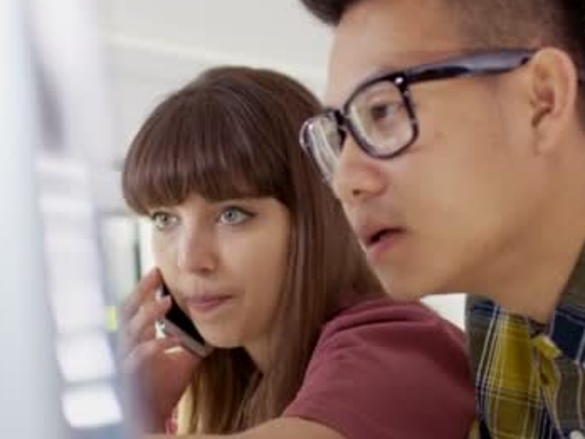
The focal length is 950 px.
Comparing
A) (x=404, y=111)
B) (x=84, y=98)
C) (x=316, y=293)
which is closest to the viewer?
(x=84, y=98)

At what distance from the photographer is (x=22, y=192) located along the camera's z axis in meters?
0.26

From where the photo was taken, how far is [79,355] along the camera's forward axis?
25 centimetres

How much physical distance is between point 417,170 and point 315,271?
265mm

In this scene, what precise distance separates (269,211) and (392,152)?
10.3 inches

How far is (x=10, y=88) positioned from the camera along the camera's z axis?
26 centimetres

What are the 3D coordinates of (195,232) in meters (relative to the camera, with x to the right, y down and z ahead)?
(-0.10, 0.01, 1.03)

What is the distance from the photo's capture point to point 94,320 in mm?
251

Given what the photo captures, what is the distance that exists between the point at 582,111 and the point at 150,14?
2864mm

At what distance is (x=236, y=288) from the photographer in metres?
1.02

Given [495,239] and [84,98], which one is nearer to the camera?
[84,98]

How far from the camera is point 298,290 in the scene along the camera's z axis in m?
1.00

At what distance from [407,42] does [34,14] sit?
0.57 m

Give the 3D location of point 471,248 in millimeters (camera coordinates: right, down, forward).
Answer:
(148, 24, 785)

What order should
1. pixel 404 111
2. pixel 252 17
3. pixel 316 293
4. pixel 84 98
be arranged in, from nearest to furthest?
pixel 84 98, pixel 404 111, pixel 316 293, pixel 252 17

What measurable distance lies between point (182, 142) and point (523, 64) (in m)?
0.39

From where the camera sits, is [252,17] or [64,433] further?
[252,17]

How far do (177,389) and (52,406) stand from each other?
89 cm

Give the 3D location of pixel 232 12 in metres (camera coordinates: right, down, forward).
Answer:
(-0.23, -0.80, 3.65)

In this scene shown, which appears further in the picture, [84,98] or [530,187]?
[530,187]

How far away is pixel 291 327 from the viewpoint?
1002 mm

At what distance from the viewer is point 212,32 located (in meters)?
3.73

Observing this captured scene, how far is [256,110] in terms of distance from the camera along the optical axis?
40.8 inches
